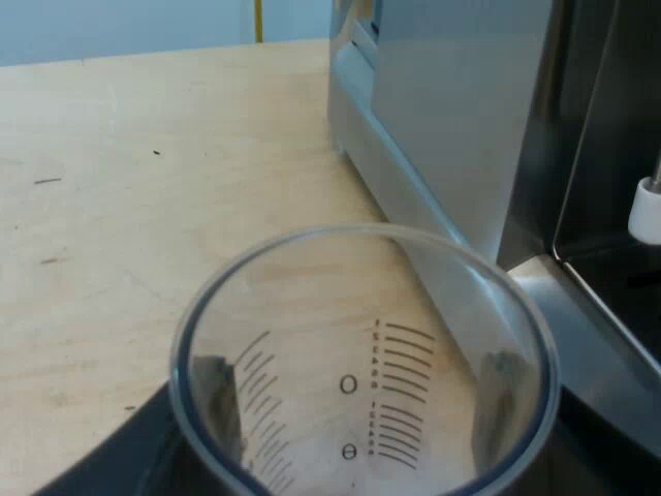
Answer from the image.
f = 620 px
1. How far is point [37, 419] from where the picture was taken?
Point [37, 419] sits about 8.3 inches away.
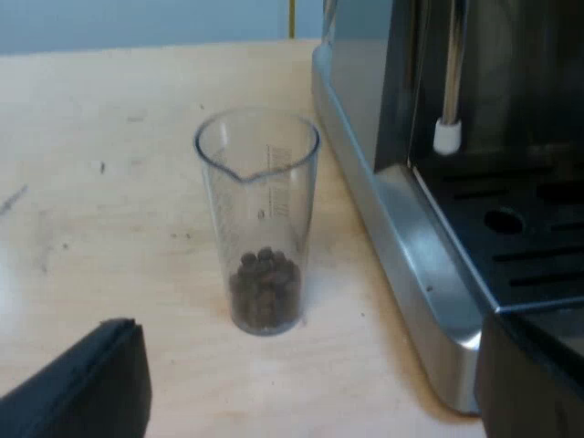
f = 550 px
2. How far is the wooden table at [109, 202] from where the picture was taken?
The wooden table at [109, 202] sits about 14.5 inches away.
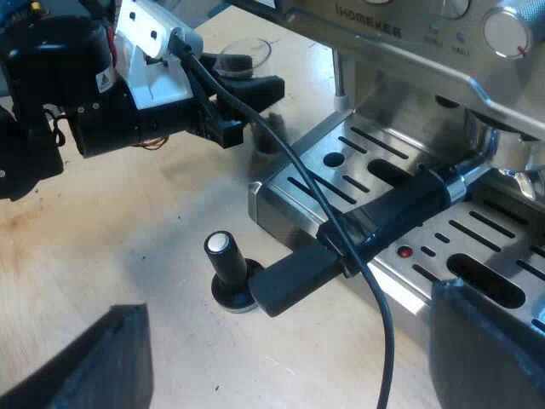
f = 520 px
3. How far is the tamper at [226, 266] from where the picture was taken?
The tamper at [226, 266] sits about 16.3 inches away.
